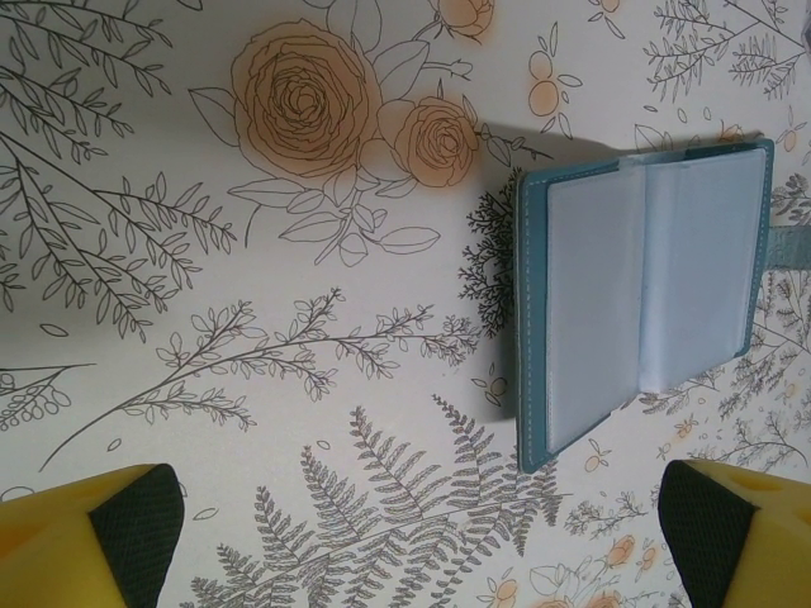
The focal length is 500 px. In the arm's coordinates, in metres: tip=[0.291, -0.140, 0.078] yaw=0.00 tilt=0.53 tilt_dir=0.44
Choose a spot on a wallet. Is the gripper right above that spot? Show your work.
Wallet: at (643, 250)
Where the gripper would land: (316, 375)
Offset right in the picture ~ 0.125 m
Offset up in the picture ~ 0.031 m
Picture right, in the arm's axes = (cos(yaw), sin(yaw)) = (cos(0.00), sin(0.00)) = (1.000, 0.000)
Picture up, in the arm's axes = (-sin(yaw), cos(yaw)) = (0.000, 1.000)
Move = offset right * picture right + offset up * picture up = 0.125 * (1.000, 0.000) + 0.031 * (0.000, 1.000) = (0.125, 0.031) m
New position = tip + move = (0.291, -0.140) + (0.125, 0.031) = (0.416, -0.109) m
Distance to move = sqrt(0.125**2 + 0.031**2) = 0.129 m
Lined up (within 0.02 m)? 0.129 >= 0.02, so no
